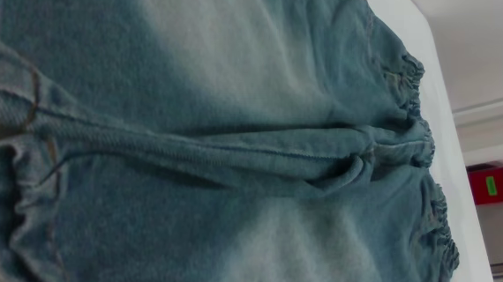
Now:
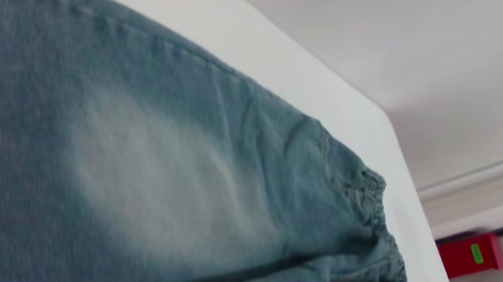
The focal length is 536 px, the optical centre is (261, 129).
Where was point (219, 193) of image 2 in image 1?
[270, 50]
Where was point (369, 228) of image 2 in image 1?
[404, 112]
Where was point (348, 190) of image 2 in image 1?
[386, 73]
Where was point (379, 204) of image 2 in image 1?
[415, 91]
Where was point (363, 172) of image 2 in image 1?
[403, 56]
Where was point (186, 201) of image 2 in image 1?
[240, 51]
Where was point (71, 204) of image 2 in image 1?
[136, 27]
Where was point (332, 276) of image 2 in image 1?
[375, 142]
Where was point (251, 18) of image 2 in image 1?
out of view
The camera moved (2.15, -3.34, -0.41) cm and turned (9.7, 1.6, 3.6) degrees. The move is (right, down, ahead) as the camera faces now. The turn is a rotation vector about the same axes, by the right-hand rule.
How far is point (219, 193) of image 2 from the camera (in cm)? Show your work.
Same point in image 1: (270, 50)
Lens distortion: small
With the camera's turn undone = (270, 50) rotated by (-9.7, -1.6, -3.6) degrees = (253, 141)
Shift in y = 141 - 193 = -52 px
Pixels from centre = 141 - 129 = 12 px
Depth = (focal length * move down - pixels from centre * move ahead) / shift = (536 * (-3.34) - 12 * (-0.41)) / (-52) = (-1790.24 - (-4.92)) / (-52) = -1785.32 / (-52) = 34.3 cm
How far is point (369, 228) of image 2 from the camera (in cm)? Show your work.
Same point in image 1: (404, 112)
Lens distortion: small
With the camera's turn undone = (404, 112) rotated by (-9.7, -1.6, -3.6) degrees = (391, 194)
Shift in y = 194 - 228 = -34 px
Pixels from centre = 194 - 129 = 65 px
Depth = (focal length * move down - pixels from centre * move ahead) / shift = (536 * (-3.34) - 65 * (-0.41)) / (-34) = (-1790.24 - (-26.65)) / (-34) = -1763.59 / (-34) = 51.9 cm
